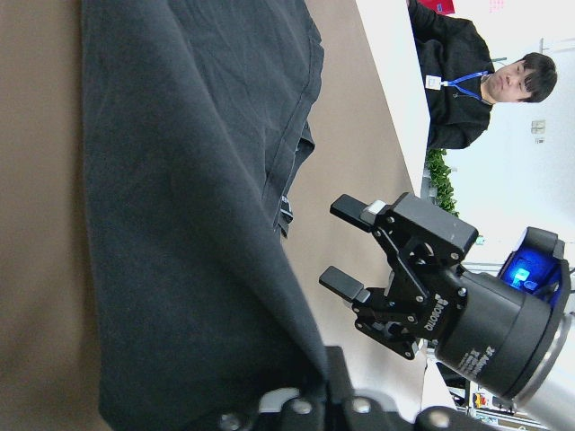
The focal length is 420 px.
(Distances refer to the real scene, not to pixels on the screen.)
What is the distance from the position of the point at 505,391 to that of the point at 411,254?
112 millimetres

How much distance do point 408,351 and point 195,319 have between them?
9.49 inches

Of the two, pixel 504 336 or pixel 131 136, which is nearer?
pixel 131 136

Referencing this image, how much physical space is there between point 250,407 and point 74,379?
6.66 inches

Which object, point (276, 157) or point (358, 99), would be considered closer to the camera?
point (276, 157)

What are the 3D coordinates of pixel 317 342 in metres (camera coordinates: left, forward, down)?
(-0.010, 0.144, 0.043)

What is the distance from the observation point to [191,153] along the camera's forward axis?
18.0cm

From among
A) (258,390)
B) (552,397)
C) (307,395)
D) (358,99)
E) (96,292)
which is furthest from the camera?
(358,99)

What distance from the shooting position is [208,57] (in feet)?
1.11

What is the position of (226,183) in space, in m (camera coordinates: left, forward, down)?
(0.025, 0.169, -0.014)

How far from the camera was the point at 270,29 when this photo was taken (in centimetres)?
41.7

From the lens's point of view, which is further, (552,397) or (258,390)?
(552,397)

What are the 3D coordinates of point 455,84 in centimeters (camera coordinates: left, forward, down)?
(-65.5, 162.9, -51.9)

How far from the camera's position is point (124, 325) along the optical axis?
19.3cm

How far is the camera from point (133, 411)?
194 millimetres

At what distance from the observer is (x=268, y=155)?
0.41 meters

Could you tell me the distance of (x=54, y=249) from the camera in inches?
9.06

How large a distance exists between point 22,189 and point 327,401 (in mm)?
190

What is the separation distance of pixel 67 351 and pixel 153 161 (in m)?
0.12

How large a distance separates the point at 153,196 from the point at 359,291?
25.1 cm

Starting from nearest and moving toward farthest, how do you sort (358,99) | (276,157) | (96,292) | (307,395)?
(307,395) < (96,292) < (276,157) < (358,99)

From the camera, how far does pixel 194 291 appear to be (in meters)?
0.18

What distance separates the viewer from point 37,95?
0.742ft
